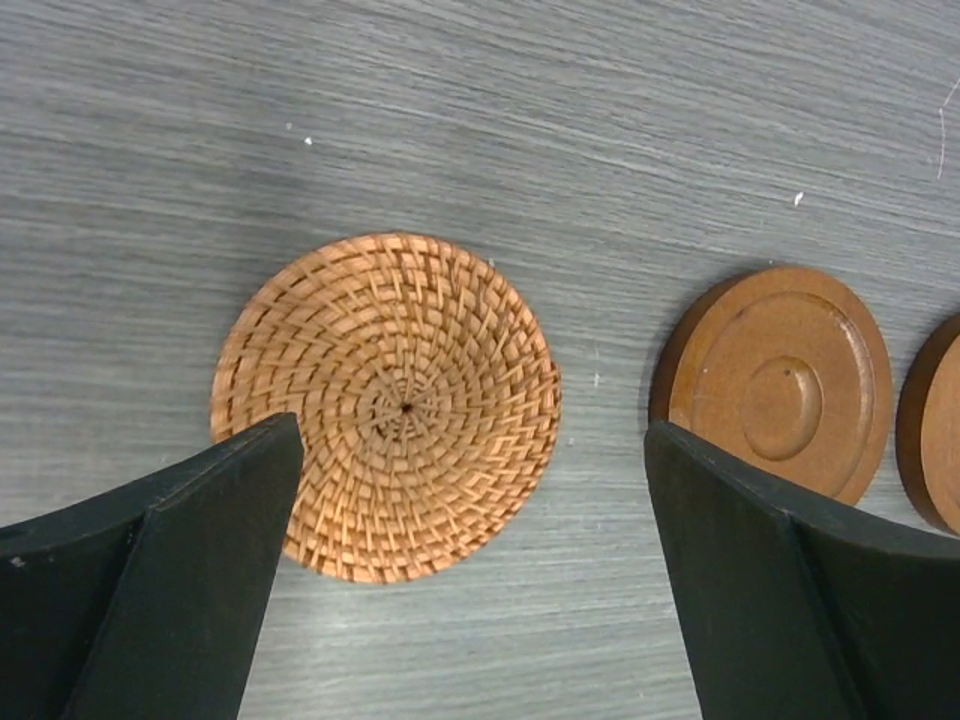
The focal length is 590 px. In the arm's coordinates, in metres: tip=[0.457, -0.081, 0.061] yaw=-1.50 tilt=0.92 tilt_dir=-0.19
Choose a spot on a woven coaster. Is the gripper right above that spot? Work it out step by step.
Woven coaster: at (411, 366)
Going straight down, the gripper lands at: (435, 415)
Error right in the image ≈ -0.008 m
Error up in the image ≈ 0.016 m
Image right, in the arm's axes = (cos(yaw), sin(yaw)) = (cos(-1.50), sin(-1.50)) = (0.071, -0.997)
Image up, in the arm's axes = (-sin(yaw), cos(yaw)) = (0.997, 0.071)
Move = error right × image right + error up × image up = -0.008 × (0.071, -0.997) + 0.016 × (0.997, 0.071) = (0.015, 0.009) m
New position = tip + move = (0.457, -0.081) + (0.015, 0.009) = (0.472, -0.072) m
Length of the move = √(0.015² + 0.009²) = 0.017 m
Lined up (within 0.02 m)? 0.017 < 0.02, so yes
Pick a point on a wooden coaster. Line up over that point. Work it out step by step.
Wooden coaster: at (774, 366)
Going straight down, the gripper lands at: (435, 415)
Error right in the image ≈ 0.133 m
Error up in the image ≈ 0.017 m
Image right, in the arm's axes = (cos(yaw), sin(yaw)) = (cos(-1.50), sin(-1.50)) = (0.071, -0.997)
Image up, in the arm's axes = (-sin(yaw), cos(yaw)) = (0.997, 0.071)
Move = error right × image right + error up × image up = 0.133 × (0.071, -0.997) + 0.017 × (0.997, 0.071) = (0.026, -0.131) m
New position = tip + move = (0.457, -0.081) + (0.026, -0.131) = (0.483, -0.212) m
Length of the move = √(0.026² + (-0.131)²) = 0.134 m
Lined up before the move (within 0.02 m)? 0.134 ≥ 0.02, so no
